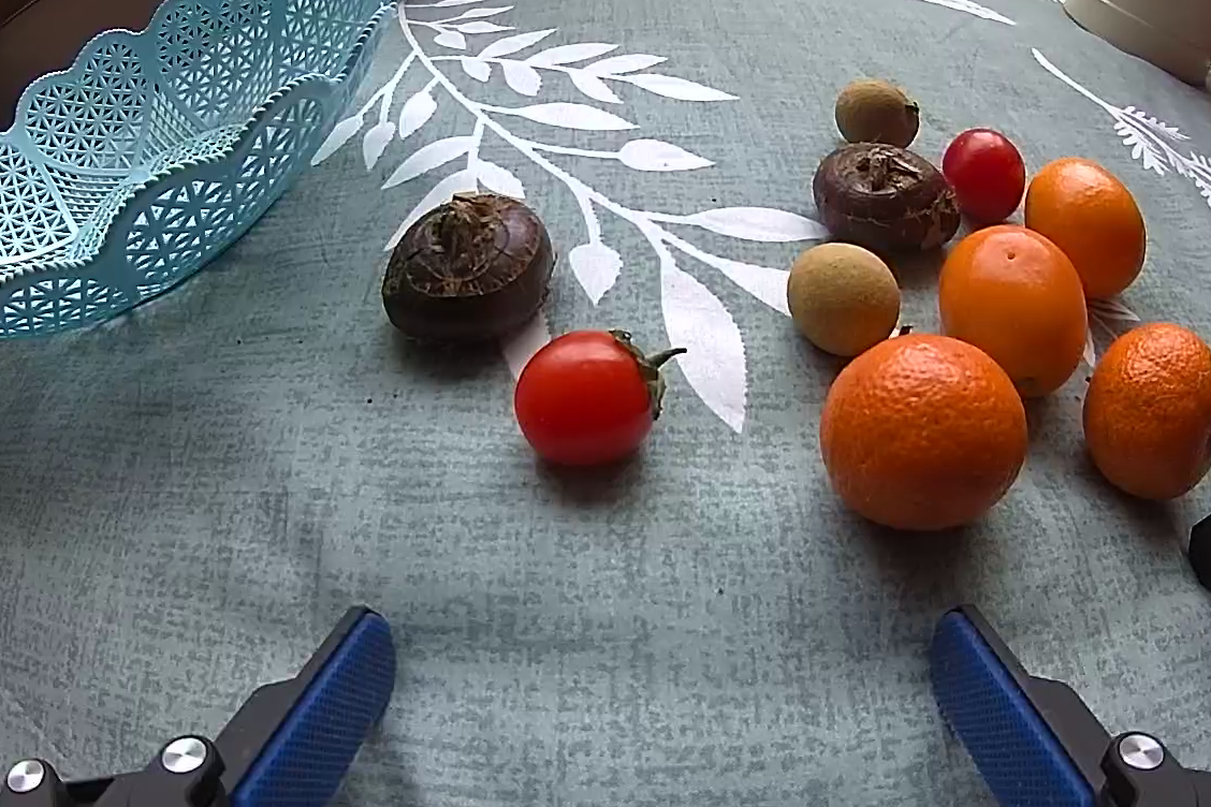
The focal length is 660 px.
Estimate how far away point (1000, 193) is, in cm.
17.3
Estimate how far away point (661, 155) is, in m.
0.20
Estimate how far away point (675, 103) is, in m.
0.22
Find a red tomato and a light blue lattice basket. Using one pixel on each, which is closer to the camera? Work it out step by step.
Red tomato: at (589, 392), depth ≈ 12.1 cm
Light blue lattice basket: at (136, 159), depth ≈ 20.8 cm
Compare the depths: 12.1 < 20.8
Closer: red tomato
